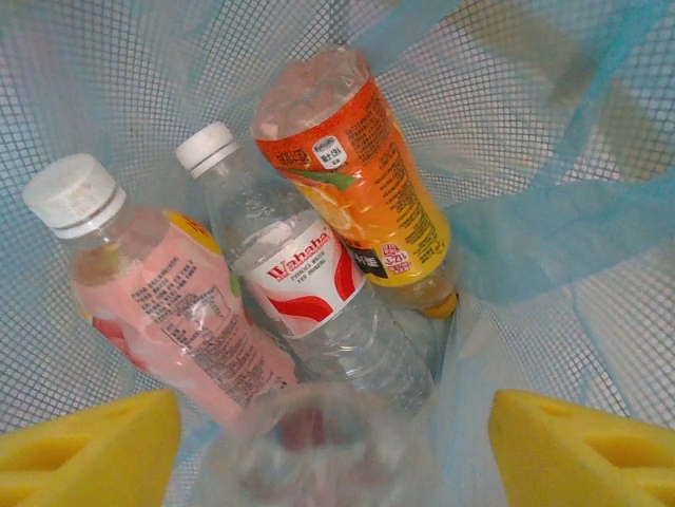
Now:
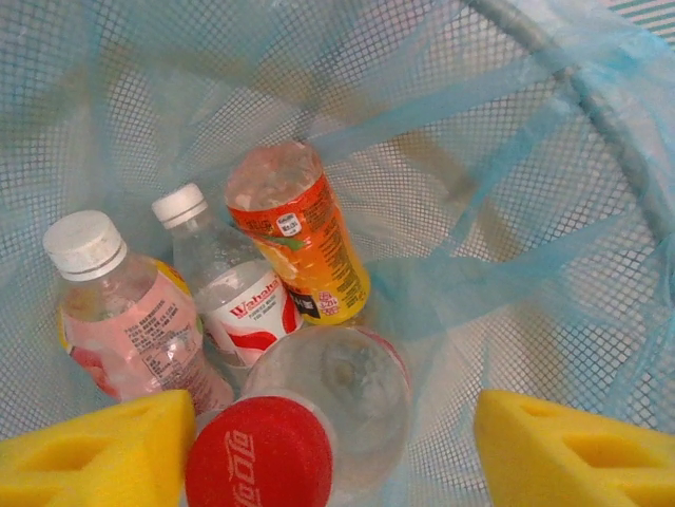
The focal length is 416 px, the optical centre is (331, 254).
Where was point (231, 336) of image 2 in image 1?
[272, 301]
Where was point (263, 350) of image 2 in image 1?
[313, 318]
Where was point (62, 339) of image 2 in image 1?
[81, 308]
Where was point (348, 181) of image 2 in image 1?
[408, 95]
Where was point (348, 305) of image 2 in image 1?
[422, 260]
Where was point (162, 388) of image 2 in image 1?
[194, 361]
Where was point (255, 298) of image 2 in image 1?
[298, 256]
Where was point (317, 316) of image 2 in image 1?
[384, 275]
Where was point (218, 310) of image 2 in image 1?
[254, 271]
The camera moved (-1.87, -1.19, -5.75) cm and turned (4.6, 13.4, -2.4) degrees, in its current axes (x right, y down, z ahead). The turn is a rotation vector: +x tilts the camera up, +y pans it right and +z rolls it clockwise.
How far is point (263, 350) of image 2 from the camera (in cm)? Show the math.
Same point in image 1: (313, 318)
Lens distortion: small
Corrected for the turn = (313, 318) rotated by (-4.6, -13.4, 2.4) degrees = (208, 353)
Shift in x = 208 − 263 = -55 px
Pixels from centre = 208 − 331 = -123 px
Depth = (focal length × move right − pixels from centre × move ahead) ÷ shift = (416 × (-1.87) − (-123) × (-5.75)) ÷ (-55) = (-777.92 − 707.25) ÷ (-55) = -1485.17 ÷ (-55) = 27.0 cm
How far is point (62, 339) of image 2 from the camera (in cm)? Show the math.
Same point in image 1: (81, 308)
Lens distortion: small
Corrected for the turn = (81, 308) rotated by (-4.6, -13.4, 2.4) degrees = (-85, 342)
Shift in x = -85 − 62 = -147 px
Pixels from centre = -85 − 331 = -416 px
Depth = (focal length × move right − pixels from centre × move ahead) ÷ shift = (416 × (-1.87) − (-416) × (-5.75)) ÷ (-147) = (-777.92 − 2392) ÷ (-147) = -3169.92 ÷ (-147) = 21.6 cm
